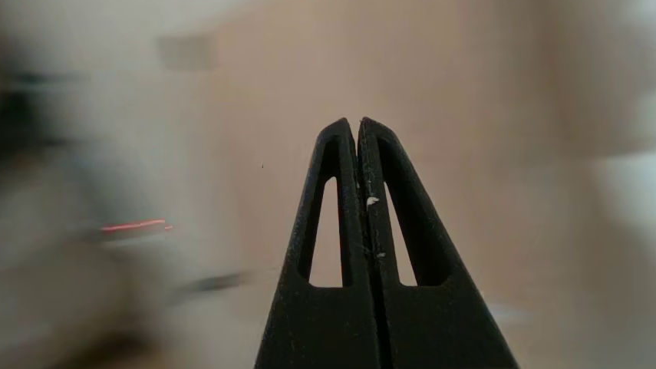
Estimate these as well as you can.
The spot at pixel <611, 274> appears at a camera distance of 437 mm.
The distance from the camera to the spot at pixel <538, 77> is 390 mm.
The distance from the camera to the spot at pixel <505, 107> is 339 mm.
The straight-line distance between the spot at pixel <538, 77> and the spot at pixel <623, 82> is 59 mm.
